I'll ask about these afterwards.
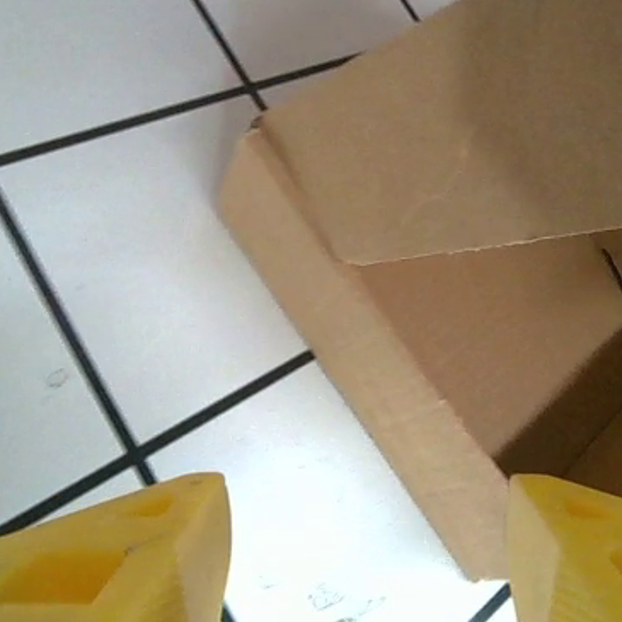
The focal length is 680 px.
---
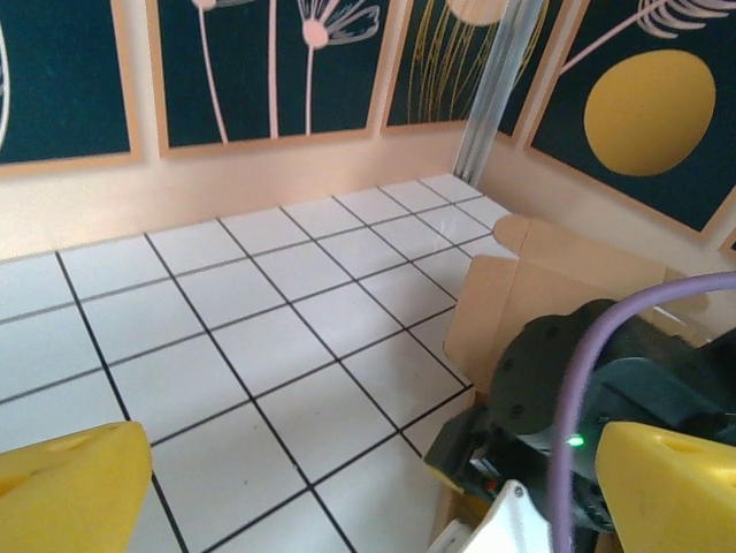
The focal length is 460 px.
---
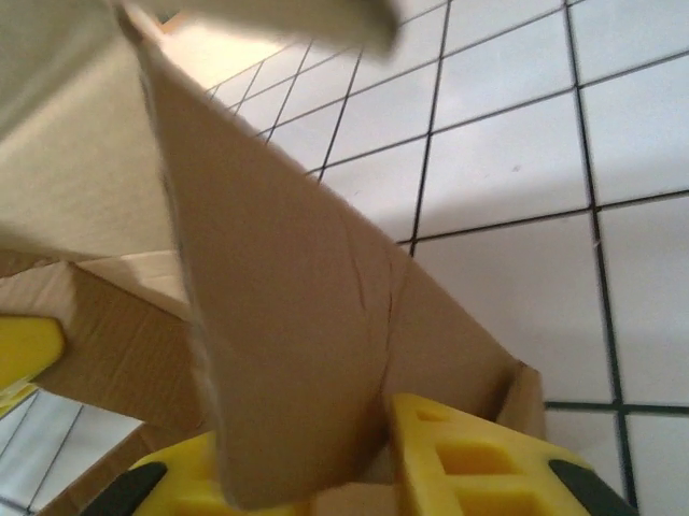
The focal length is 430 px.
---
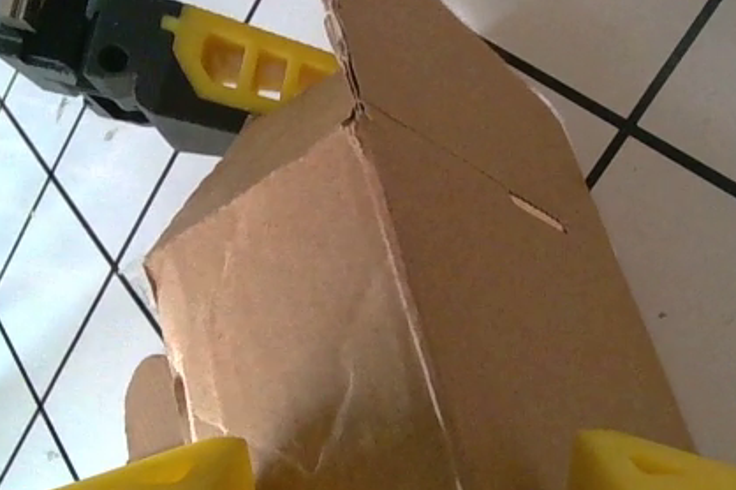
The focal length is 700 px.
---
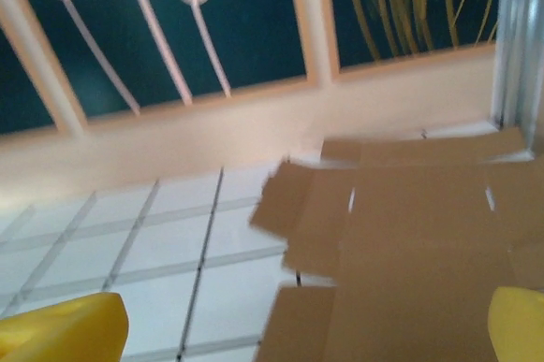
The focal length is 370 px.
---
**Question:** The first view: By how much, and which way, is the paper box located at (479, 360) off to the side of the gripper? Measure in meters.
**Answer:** 0.043 to the right

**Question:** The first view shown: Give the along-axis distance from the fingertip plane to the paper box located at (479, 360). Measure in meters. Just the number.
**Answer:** 0.139

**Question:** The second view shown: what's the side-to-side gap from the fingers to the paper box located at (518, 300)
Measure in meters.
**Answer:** 0.153 to the right

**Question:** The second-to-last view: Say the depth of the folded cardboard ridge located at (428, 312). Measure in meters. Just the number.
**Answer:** 0.090

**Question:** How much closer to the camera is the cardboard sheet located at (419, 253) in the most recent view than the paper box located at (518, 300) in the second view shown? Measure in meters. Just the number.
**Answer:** 0.126

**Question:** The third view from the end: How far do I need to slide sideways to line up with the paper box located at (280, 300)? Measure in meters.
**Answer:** 0.011 to the left

